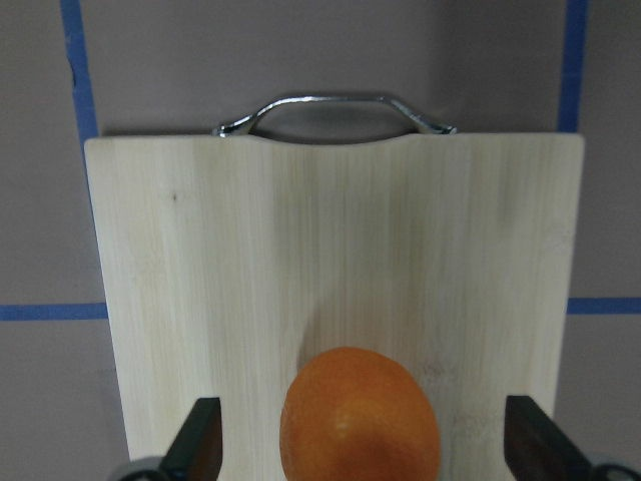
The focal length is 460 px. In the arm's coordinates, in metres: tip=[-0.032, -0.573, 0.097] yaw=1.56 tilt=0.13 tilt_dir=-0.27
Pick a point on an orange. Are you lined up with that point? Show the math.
Orange: pixel (359, 421)
Spot straight below the gripper: (353, 313)
Gap right in the image ~ 0.001 m
Gap up in the image ~ -0.022 m
Image right, in the arm's axes = (cos(yaw), sin(yaw)) = (cos(1.56), sin(1.56)) = (0.011, 1.000)
Image up, in the arm's axes = (-sin(yaw), cos(yaw)) = (-1.000, 0.011)
Move = gap right * image right + gap up * image up = 0.001 * (0.011, 1.000) + (-0.022) * (-1.000, 0.011) = (0.022, 0.001) m
Target = tip + move = (-0.032, -0.573) + (0.022, 0.001) = (-0.010, -0.572) m
Distance to move = sqrt(0.022**2 + 0.001**2) = 0.022 m
Lined up (within 0.02 m)? 0.022 >= 0.02, so no
